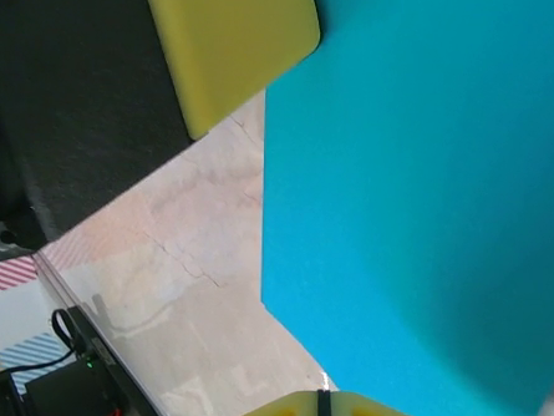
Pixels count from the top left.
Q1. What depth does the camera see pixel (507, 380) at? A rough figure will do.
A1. 94 mm

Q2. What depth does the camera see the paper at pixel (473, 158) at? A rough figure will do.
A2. 88 mm

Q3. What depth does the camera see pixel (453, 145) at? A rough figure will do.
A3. 91 mm

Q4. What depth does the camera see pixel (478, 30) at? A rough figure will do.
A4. 81 mm

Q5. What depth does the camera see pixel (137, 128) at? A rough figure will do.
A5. 88 mm

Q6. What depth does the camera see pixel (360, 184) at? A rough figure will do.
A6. 115 mm

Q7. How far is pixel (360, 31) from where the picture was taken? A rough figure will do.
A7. 102 mm

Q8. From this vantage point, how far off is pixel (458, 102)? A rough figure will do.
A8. 87 mm

